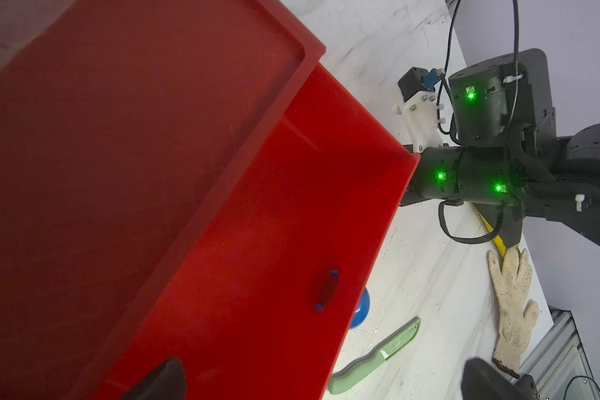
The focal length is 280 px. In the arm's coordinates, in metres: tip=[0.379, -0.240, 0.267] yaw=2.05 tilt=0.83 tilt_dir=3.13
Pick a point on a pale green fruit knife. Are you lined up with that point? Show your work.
Pale green fruit knife: pixel (357, 370)
Spot straight below the gripper: (301, 359)
Offset right in the image ≈ 0.172 m
Offset up in the image ≈ -0.072 m
Image right, in the arm's axes = (cos(yaw), sin(yaw)) = (cos(2.05), sin(2.05)) = (-0.461, 0.887)
Image up, in the arm's axes = (-sin(yaw), cos(yaw)) = (-0.887, -0.461)
Move = offset right × image right + offset up × image up = 0.172 × (-0.461, 0.887) + (-0.072) × (-0.887, -0.461) = (-0.015, 0.186) m
Target = tip + move = (0.379, -0.240) + (-0.015, 0.186) = (0.364, -0.054) m
Distance to move = √((-0.015)² + 0.186²) = 0.187 m
Lined up (within 0.02 m)? 0.187 ≥ 0.02, so no
